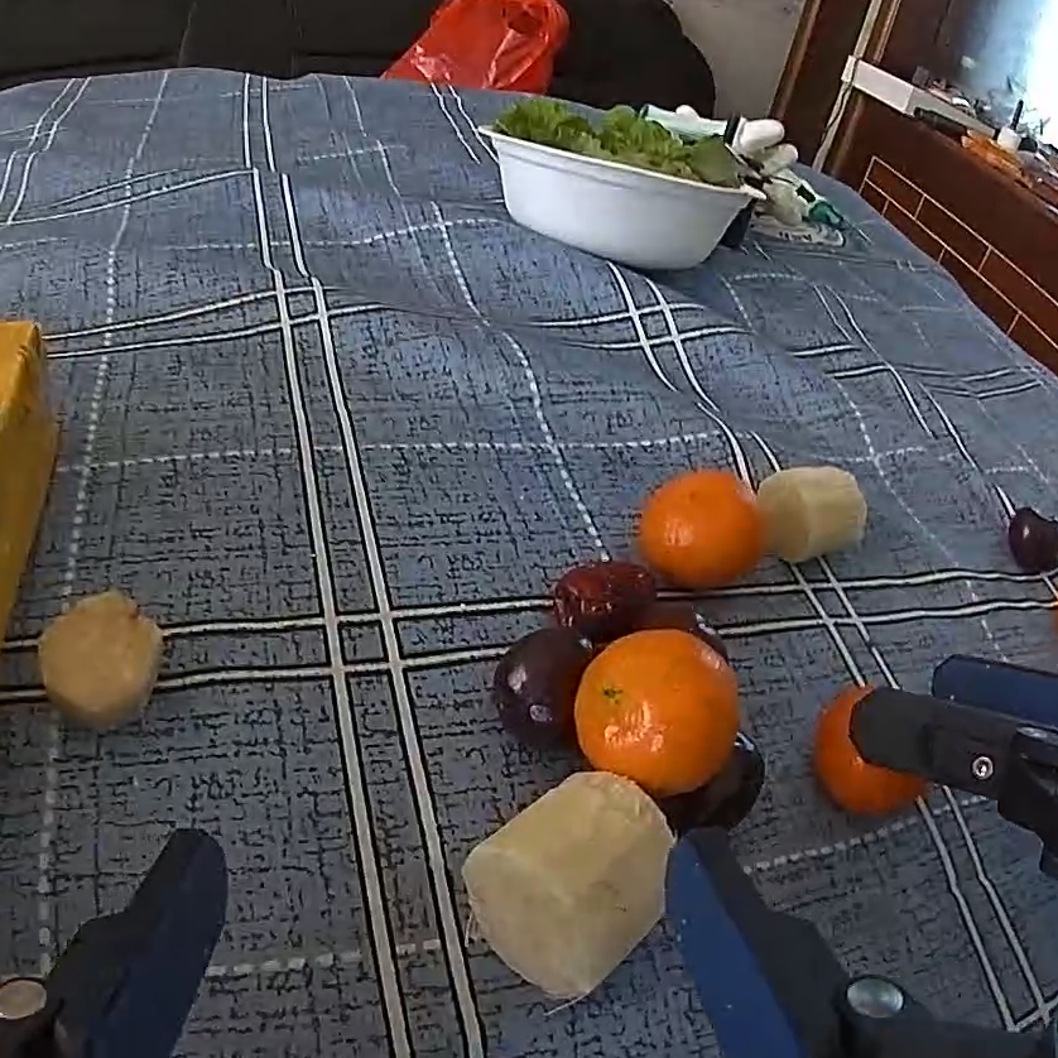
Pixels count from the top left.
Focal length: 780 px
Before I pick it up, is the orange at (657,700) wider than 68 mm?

Nope

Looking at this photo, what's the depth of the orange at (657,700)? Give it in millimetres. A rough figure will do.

147 mm

